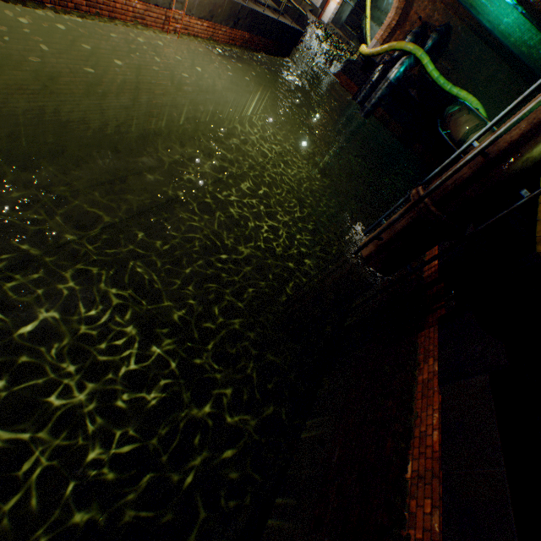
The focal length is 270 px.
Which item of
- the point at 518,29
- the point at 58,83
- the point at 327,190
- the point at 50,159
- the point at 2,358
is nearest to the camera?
the point at 2,358

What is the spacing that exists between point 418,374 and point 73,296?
7599mm

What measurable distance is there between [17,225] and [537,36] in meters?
18.3

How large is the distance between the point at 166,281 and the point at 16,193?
4055 mm

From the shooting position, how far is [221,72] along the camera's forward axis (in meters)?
10.6

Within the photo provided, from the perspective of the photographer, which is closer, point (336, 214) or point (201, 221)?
point (201, 221)

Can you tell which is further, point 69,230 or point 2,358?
point 69,230

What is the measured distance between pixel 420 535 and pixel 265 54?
15.2m

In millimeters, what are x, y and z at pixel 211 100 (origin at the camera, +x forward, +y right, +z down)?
(11336, -2462, -7138)

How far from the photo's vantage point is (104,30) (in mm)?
6293

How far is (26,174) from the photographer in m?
6.78

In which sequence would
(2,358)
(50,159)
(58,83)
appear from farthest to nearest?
(50,159) → (58,83) → (2,358)

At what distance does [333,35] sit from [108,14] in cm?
2005

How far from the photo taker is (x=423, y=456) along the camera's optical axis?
356 cm

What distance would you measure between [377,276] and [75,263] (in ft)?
24.1

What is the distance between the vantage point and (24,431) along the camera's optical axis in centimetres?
488

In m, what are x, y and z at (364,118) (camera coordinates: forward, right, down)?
(15.18, 5.29, -8.51)

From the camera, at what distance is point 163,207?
9266 millimetres

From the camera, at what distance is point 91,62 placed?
21.6 feet

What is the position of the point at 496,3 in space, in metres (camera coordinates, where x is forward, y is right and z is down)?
(10.48, 8.76, -10.33)

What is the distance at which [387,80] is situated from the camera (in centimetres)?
1384

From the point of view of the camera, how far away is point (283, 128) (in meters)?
18.5

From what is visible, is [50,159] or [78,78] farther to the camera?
[50,159]
